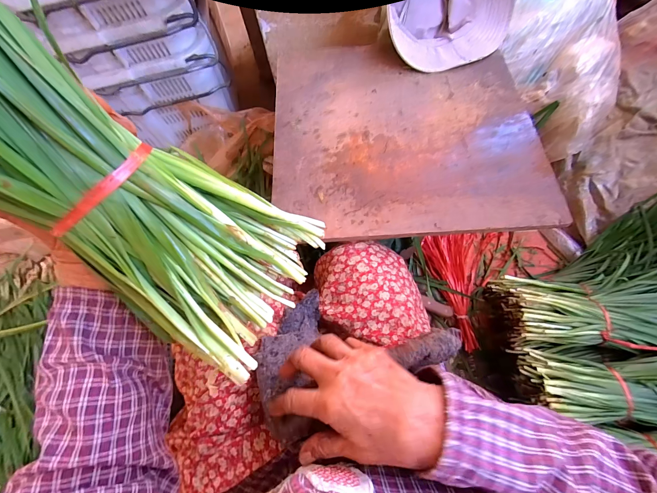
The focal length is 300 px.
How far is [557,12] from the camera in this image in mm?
648

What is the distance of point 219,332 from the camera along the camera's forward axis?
0.208 metres

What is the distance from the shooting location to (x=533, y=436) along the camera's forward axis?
8.10 inches

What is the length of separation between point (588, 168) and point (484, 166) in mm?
603

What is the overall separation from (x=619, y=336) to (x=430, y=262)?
1.244 ft

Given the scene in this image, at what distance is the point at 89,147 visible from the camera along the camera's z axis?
166mm

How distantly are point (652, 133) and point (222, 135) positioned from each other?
1.159 metres

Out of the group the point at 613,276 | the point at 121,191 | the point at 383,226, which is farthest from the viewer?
the point at 613,276

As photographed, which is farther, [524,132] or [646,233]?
[646,233]

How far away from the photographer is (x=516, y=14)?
647 mm

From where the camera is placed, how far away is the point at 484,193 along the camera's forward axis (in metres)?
0.459

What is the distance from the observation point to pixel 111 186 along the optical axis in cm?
17.4

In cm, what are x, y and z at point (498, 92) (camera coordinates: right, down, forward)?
(32.8, -29.5, 56.3)

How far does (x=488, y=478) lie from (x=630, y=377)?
509 millimetres

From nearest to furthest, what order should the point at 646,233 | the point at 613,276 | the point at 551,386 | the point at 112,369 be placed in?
the point at 112,369 < the point at 551,386 < the point at 613,276 < the point at 646,233

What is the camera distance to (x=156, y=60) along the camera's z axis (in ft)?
2.234

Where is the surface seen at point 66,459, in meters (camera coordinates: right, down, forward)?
(-0.184, 0.149, 0.209)

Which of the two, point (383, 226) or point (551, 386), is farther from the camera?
point (551, 386)

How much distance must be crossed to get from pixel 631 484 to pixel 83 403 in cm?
40.4

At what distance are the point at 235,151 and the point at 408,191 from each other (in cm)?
55.3

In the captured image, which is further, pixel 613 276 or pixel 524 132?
pixel 613 276

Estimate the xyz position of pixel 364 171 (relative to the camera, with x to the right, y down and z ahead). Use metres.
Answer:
(0.058, -0.122, 0.479)

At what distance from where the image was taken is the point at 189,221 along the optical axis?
7.84 inches
